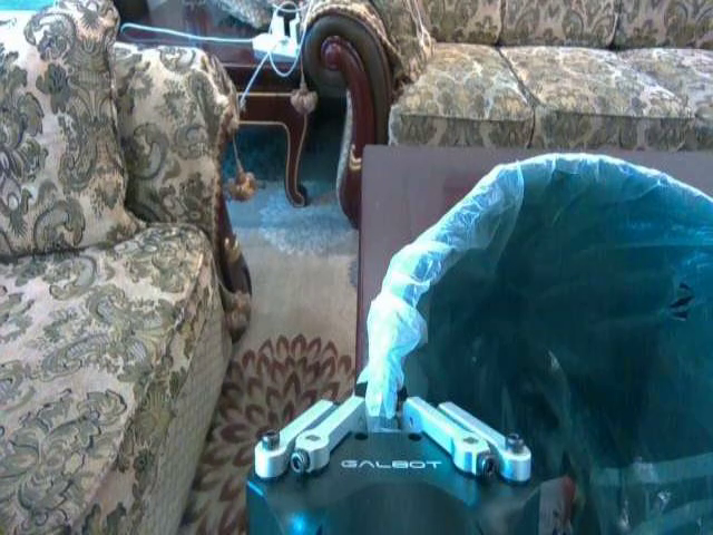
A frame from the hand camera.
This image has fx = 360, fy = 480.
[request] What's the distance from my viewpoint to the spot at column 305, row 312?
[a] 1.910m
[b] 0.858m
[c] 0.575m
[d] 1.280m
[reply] d
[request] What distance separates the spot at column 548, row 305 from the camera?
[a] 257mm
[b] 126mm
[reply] a
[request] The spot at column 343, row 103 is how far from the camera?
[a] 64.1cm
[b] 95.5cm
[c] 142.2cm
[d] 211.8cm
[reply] c
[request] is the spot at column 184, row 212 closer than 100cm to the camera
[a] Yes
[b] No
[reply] a
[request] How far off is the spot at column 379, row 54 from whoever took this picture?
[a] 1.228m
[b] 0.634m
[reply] a
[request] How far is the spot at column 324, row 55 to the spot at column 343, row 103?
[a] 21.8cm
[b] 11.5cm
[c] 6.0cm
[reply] a
